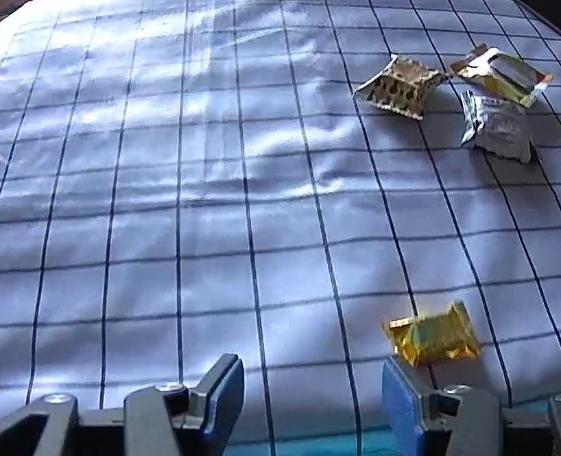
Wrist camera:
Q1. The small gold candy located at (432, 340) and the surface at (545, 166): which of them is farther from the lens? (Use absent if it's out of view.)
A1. the surface at (545, 166)

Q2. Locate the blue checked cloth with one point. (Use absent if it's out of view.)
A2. (168, 203)

